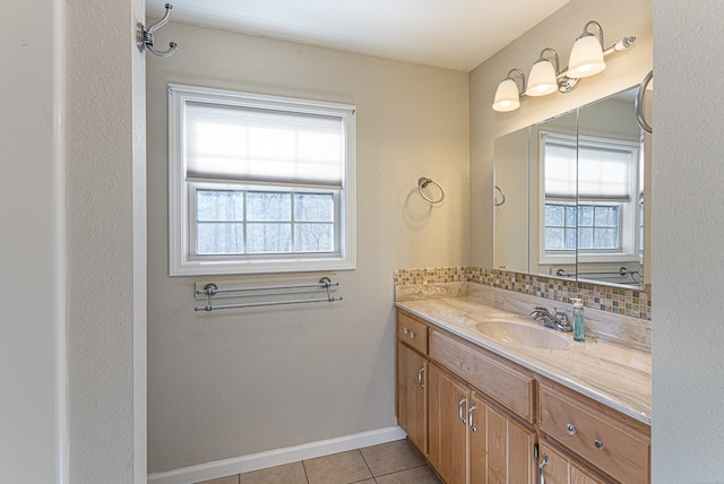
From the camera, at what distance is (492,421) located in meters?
1.39

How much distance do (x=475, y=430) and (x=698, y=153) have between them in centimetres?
132

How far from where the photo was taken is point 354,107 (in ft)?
6.93

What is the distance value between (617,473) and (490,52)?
2.22 metres

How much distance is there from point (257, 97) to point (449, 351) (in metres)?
1.75

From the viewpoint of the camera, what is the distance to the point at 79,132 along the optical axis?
0.77 metres

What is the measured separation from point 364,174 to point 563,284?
129cm

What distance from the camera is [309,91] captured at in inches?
80.2

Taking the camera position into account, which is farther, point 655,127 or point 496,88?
point 496,88

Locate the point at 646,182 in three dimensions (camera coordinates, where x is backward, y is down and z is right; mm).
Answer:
(-1324, -236, 1130)

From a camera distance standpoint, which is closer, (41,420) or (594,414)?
(41,420)

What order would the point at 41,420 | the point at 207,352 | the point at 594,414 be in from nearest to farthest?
the point at 41,420
the point at 594,414
the point at 207,352

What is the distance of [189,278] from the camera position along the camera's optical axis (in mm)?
1850

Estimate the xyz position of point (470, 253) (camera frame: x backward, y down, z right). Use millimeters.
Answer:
(-2416, 86, 783)

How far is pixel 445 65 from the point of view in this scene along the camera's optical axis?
90.1 inches

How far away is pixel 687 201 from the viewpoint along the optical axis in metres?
0.69

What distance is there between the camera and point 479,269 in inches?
91.0

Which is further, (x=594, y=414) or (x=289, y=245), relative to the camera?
(x=289, y=245)

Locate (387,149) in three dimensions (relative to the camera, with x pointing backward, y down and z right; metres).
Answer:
(-2.20, -0.61, 0.17)

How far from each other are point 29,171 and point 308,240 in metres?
1.49

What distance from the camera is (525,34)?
1923mm

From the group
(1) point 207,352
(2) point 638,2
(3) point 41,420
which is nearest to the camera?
(3) point 41,420

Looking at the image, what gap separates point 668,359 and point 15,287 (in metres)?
1.38
